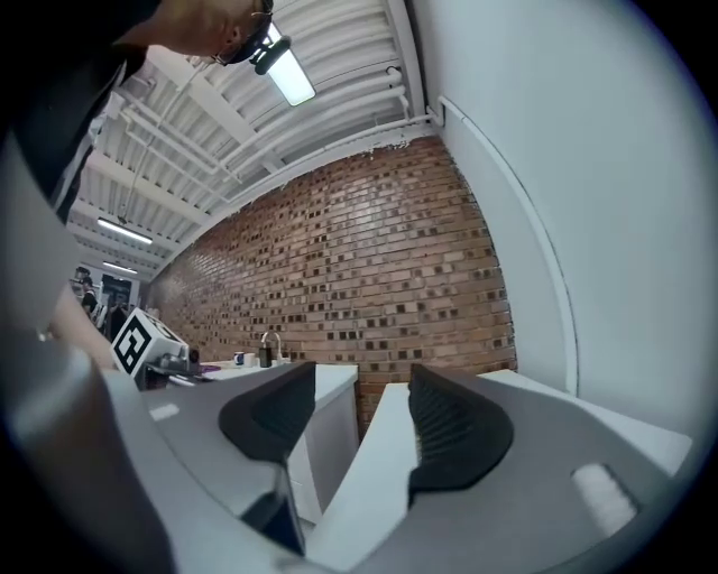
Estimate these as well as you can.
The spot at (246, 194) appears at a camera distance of 158.0 centimeters.
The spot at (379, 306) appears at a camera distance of 91.5 centimeters.
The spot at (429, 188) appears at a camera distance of 99.0 centimeters.
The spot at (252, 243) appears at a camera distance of 140.7 centimeters.
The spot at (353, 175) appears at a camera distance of 121.5 centimeters.
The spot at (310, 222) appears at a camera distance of 122.7 centimeters.
